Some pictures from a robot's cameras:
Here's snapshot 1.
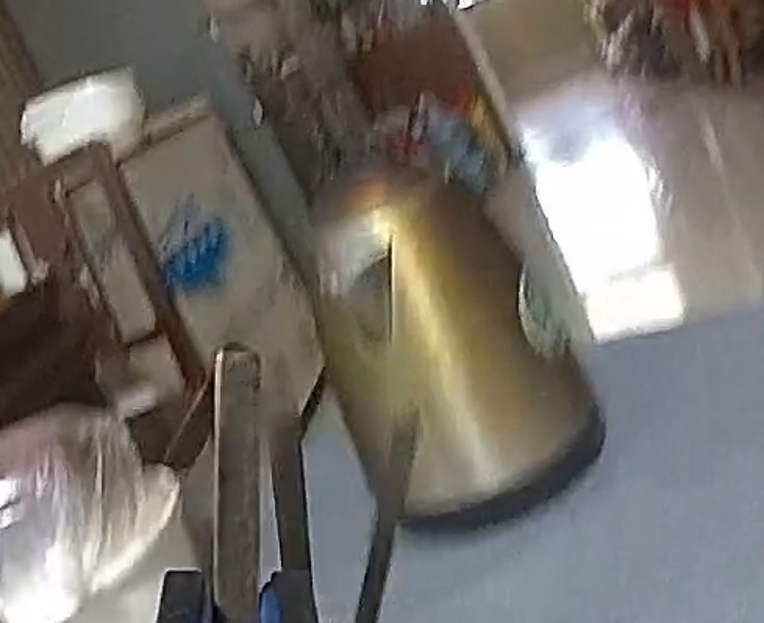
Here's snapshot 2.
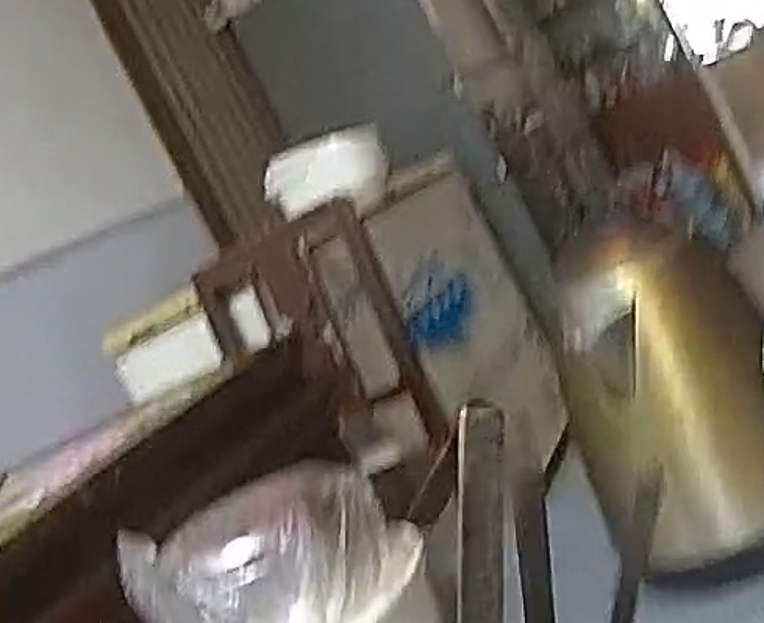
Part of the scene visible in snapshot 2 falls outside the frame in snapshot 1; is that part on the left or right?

left

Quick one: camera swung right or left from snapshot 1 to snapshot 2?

left

